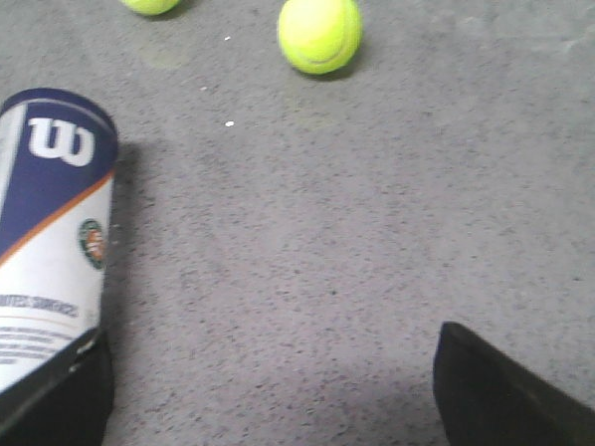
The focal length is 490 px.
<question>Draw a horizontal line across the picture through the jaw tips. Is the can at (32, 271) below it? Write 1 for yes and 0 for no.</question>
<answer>0</answer>
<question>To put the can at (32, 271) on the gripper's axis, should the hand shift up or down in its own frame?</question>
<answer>down</answer>
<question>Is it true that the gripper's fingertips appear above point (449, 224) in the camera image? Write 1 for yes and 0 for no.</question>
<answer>0</answer>
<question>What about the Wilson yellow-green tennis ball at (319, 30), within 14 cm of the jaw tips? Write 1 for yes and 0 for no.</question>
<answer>0</answer>
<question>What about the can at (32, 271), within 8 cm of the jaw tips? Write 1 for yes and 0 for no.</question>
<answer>0</answer>
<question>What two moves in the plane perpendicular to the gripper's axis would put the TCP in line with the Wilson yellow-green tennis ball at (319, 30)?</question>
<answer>right by 3.0 cm and up by 8.0 cm</answer>
